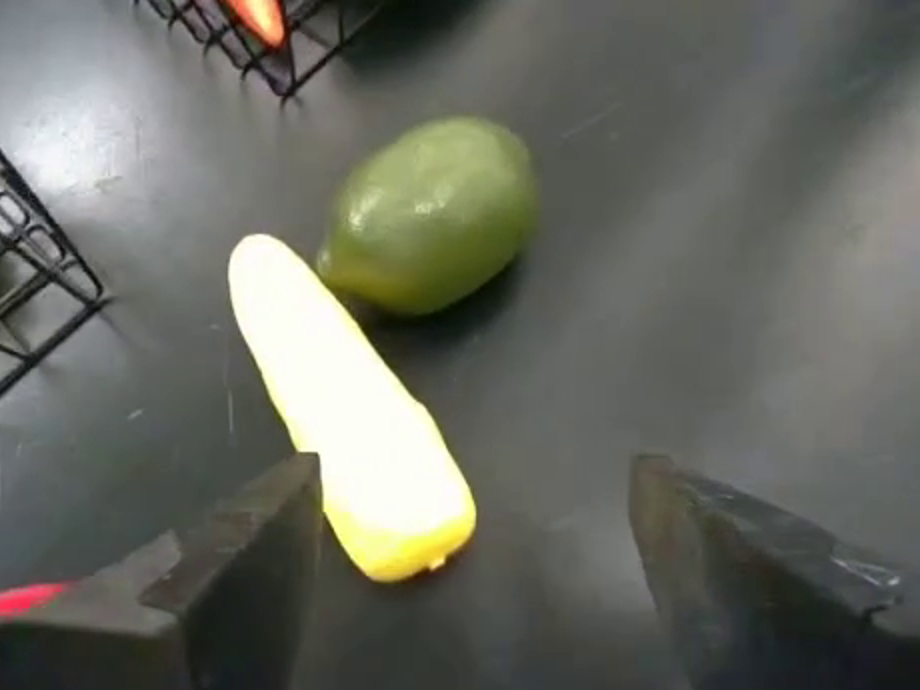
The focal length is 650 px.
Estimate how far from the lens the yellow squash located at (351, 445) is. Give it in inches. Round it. It's roughly 7 inches from the lens.
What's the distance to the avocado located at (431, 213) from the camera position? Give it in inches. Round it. 7 inches.
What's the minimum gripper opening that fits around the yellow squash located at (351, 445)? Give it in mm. 34 millimeters, roughly.
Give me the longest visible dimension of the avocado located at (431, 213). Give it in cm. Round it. It's 8 centimeters long.
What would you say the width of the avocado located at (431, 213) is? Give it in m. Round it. Around 0.05 meters, I'd say.
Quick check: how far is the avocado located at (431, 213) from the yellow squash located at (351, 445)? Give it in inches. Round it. The distance is about 3 inches.
